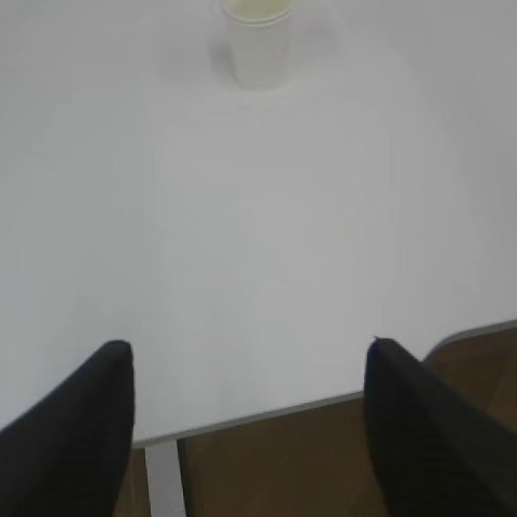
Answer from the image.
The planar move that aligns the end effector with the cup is 1.2cm to the right and 8.2cm up.
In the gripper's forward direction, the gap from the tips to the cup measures 38.9cm.
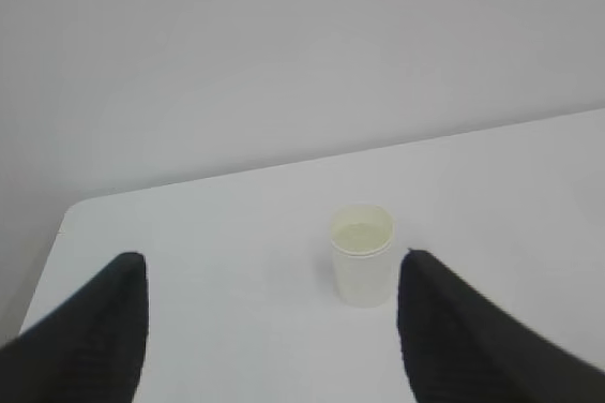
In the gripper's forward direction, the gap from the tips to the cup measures 38.3cm.
